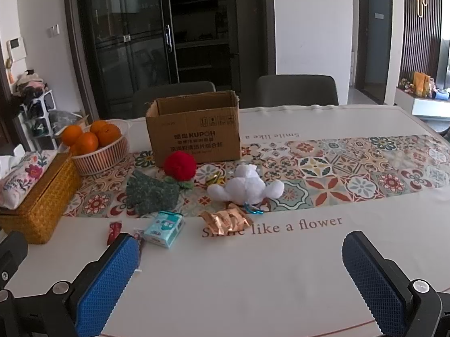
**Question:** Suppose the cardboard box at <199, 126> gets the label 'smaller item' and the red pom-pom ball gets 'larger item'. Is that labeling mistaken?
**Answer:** yes

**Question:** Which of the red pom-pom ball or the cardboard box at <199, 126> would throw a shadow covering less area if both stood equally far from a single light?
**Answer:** the red pom-pom ball

